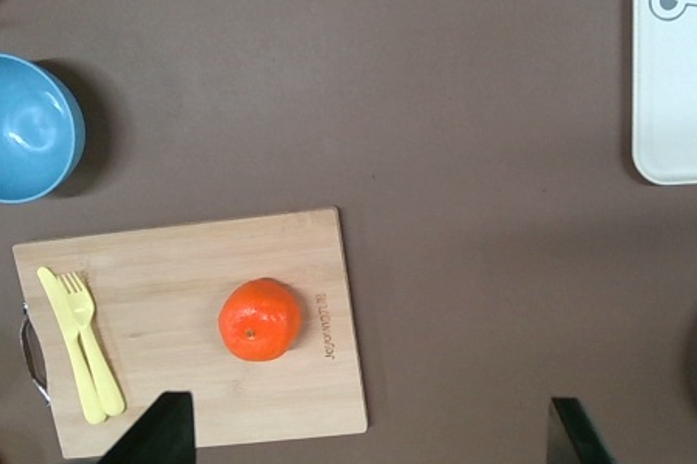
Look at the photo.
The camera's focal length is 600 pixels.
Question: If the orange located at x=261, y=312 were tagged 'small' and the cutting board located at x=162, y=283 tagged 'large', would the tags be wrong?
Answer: No

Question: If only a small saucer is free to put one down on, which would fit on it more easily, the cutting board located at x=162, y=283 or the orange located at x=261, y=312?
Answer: The orange

